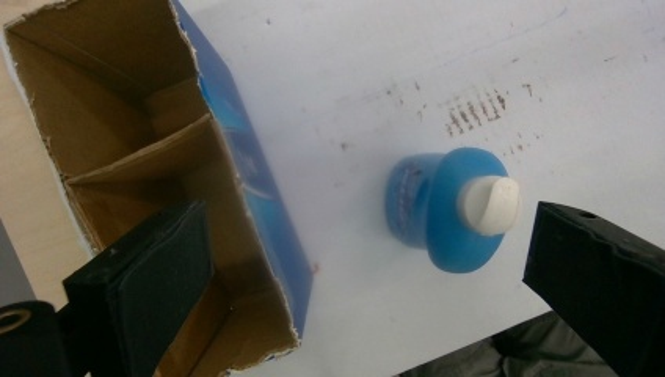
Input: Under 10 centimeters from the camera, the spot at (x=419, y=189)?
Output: No
